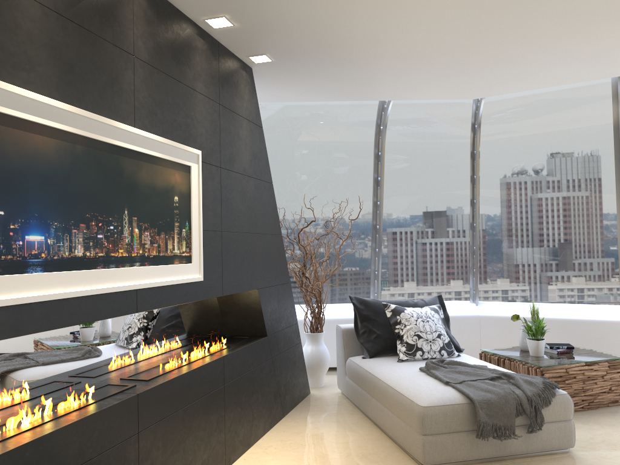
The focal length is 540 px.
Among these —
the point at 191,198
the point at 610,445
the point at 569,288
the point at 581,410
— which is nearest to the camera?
the point at 191,198

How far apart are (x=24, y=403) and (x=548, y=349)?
459 cm

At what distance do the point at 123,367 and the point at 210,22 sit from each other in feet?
7.16

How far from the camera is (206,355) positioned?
360 cm

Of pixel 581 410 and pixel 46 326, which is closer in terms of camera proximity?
pixel 46 326

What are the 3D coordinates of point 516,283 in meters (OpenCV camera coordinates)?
(2.57, 0.63, 6.68)

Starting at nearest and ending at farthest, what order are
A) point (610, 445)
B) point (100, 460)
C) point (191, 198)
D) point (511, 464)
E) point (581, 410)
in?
point (100, 460)
point (191, 198)
point (511, 464)
point (610, 445)
point (581, 410)

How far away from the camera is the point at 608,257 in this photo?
6.11 meters

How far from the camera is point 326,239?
639 centimetres

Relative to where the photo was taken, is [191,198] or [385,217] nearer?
[191,198]

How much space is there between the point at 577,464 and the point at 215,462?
7.82ft

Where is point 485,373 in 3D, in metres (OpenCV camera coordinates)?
(1.31, 1.05, 4.01)

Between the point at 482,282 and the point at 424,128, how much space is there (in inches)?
83.6

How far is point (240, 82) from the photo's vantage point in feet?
13.2

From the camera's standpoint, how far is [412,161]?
6492mm

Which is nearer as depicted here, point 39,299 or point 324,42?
point 39,299

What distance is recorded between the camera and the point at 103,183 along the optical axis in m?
2.47

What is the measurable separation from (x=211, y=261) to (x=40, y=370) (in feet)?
3.98

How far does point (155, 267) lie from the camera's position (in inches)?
112

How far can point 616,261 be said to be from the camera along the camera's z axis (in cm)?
608

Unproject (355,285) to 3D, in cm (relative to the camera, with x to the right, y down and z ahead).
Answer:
(59, 68, 688)

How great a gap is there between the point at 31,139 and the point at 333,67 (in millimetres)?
2703

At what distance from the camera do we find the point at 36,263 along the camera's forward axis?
208 cm
